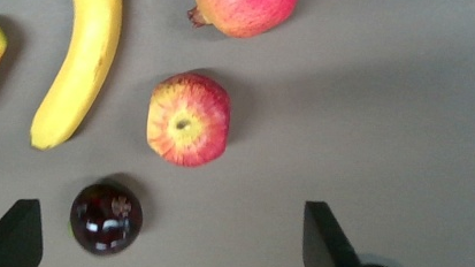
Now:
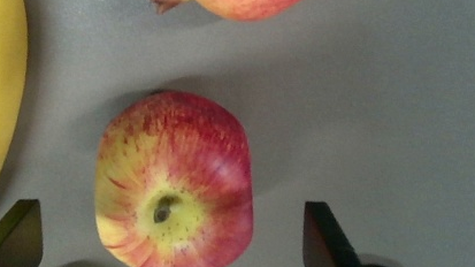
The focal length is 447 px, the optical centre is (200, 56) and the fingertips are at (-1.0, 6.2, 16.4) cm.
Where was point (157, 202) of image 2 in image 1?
[178, 121]
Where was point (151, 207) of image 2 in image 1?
[175, 122]
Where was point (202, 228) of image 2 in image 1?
[200, 136]
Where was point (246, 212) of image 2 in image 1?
[223, 131]
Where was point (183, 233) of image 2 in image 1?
[190, 138]
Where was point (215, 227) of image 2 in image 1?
[206, 136]
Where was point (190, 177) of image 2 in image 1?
[197, 108]
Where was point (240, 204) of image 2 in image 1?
[220, 126]
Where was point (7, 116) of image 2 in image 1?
[104, 73]
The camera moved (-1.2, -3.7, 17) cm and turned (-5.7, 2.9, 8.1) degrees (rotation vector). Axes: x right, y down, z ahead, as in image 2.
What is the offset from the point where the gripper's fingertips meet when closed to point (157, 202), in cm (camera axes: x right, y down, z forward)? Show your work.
Match in image 1: (178, 121)
Lens distortion: small
Corrected for the turn = (178, 121) rotated by (5.7, -2.9, -8.1) degrees = (162, 80)
Disparity in y = 80 - 202 = -122 px
Pixels from centre = 80 - 56 = 24 px
Depth = (focal length * move down - pixels from centre * move ahead) / disparity = (447 * (-3.7) - 24 * 17) / (-122) = (-1653.9 - 408) / (-122) = -2061.9 / (-122) = 16.9 cm
Right of the camera = (x - centre x) * depth / focal length = (157 - 200) * 16.9 / 447 = -1.6 cm
Down from the camera = (y - centre y) * depth / focal length = (202 - 56) * 16.9 / 447 = 5.5 cm
From the fingertips = (right, down, depth) - fingertips = (-1.6, 5.5, 16.9) - (-1.0, 6.2, 16.4) = (-0.6, -0.7, 0.5) cm
Between the fingers? maybe
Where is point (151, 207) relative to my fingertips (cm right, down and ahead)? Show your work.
Match in image 1: (175, 122)
Lens distortion: small
Corrected for the turn = (175, 122) rotated by (5.7, -2.9, -8.1) degrees = (159, 82)
Disparity in y = 82 - 207 = -125 px
Pixels from centre = 82 - 56 = 26 px
Depth = (focal length * move down - pixels from centre * move ahead) / disparity = (447 * (-3.7) - 26 * 17) / (-125) = (-1653.9 - 442) / (-125) = -2095.9 / (-125) = 16.8 cm
Right of the camera = (x - centre x) * depth / focal length = (151 - 200) * 16.8 / 447 = -1.8 cm
Down from the camera = (y - centre y) * depth / focal length = (207 - 56) * 16.8 / 447 = 5.7 cm
From the fingertips = (right, down, depth) - fingertips = (-1.8, 5.7, 16.8) - (-1.0, 6.2, 16.4) = (-0.8, -0.5, 0.4) cm
Between the fingers? yes
